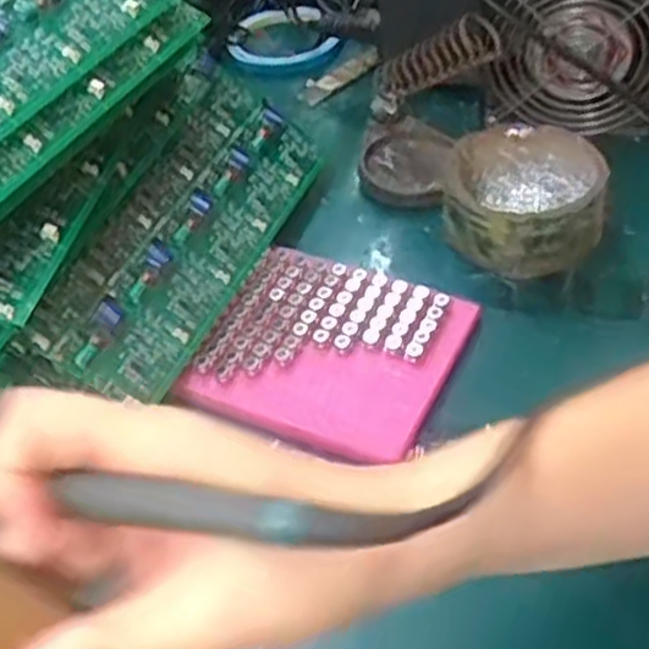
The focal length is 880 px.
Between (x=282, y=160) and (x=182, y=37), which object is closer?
(x=182, y=37)

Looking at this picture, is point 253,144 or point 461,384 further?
point 253,144

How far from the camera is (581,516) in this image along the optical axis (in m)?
0.294

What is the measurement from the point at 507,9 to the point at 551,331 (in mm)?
192

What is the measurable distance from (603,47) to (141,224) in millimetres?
286

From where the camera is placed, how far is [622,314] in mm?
460

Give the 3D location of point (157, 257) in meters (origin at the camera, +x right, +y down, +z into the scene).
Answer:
(-0.086, -0.035, 0.456)

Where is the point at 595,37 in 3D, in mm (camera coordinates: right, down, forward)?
(158, -168, 505)

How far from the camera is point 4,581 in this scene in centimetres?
24.4

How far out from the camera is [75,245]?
41.3cm

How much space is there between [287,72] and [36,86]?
28.5 centimetres

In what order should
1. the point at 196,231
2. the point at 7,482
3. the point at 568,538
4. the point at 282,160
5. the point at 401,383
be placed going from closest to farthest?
the point at 7,482
the point at 568,538
the point at 401,383
the point at 196,231
the point at 282,160

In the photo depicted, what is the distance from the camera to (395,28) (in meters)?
0.577

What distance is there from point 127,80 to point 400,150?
0.197 m

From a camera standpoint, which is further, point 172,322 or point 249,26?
point 249,26

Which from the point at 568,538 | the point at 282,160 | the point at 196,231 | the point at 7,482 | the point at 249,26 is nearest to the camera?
the point at 7,482

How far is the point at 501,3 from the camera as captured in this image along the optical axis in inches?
19.62

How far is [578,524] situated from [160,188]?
28.8cm

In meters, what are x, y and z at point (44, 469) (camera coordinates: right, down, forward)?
(-0.074, 0.038, 0.237)

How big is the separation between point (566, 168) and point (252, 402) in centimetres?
23.1

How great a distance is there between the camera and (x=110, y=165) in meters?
0.438

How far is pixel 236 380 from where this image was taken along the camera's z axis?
43.8 centimetres

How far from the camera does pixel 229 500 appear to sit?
0.766 feet
